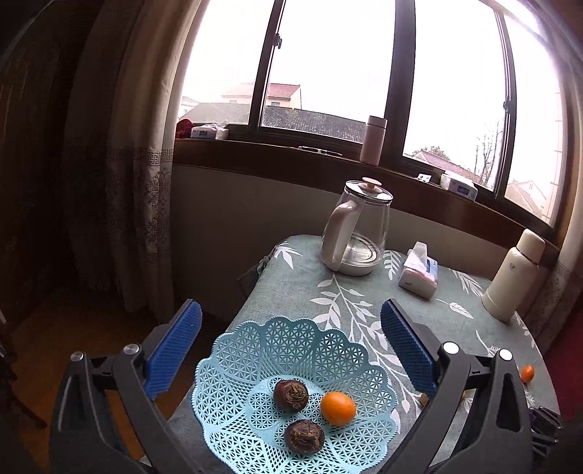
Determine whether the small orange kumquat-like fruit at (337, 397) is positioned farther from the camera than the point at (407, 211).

Nope

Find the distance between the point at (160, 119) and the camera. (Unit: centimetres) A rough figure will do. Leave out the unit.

62

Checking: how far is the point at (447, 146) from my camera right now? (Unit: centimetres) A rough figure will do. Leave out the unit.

67

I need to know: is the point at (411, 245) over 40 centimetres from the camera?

Yep

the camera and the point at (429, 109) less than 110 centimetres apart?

Yep

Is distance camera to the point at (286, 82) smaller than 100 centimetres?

Yep

